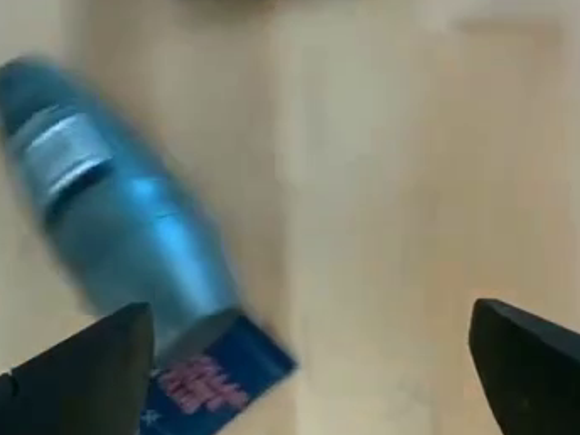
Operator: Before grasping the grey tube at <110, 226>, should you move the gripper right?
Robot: no
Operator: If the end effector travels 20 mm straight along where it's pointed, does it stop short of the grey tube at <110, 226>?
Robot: yes
